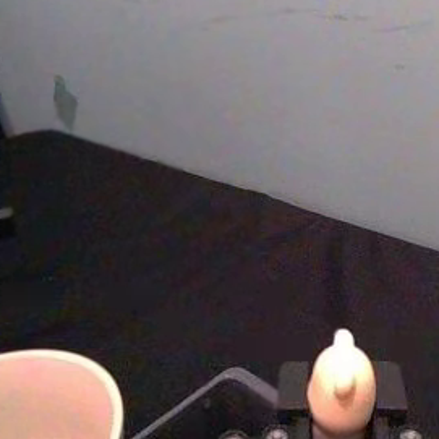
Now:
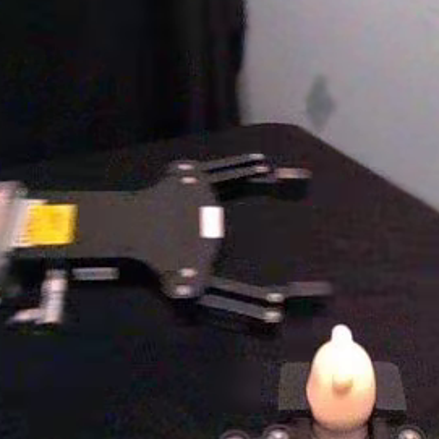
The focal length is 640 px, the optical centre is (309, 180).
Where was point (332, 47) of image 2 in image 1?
[59, 49]
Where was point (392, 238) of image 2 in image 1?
[131, 196]
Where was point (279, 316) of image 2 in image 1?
out of view
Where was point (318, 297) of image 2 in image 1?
[1, 220]
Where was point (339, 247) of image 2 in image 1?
[84, 214]
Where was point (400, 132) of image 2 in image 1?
[130, 108]
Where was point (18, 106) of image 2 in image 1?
out of view
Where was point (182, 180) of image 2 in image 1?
out of view
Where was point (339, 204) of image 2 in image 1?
[87, 182]
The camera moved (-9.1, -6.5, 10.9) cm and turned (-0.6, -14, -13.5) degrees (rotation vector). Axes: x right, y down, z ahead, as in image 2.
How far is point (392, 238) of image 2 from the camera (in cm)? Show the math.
Match in image 1: (131, 196)
Lens distortion: small
Corrected for the turn = (131, 196) rotated by (0.6, 14, 13.5) degrees = (292, 166)
Parallax in x = 292 − 392 = -100 px
Pixels from centre = 292 − 309 = -17 px
Depth = (focal length × move right − pixels from centre × move ahead) / parallax = (640 × (-9.1) − (-17) × 10.9) / (-100) = (-5824 − (-185.3)) / (-100) = -5638.7 / (-100) = 56.4 cm
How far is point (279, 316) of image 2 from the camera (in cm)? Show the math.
Match in image 1: out of view, so can't triangulate
Depth by eye ≈ 29.3 cm
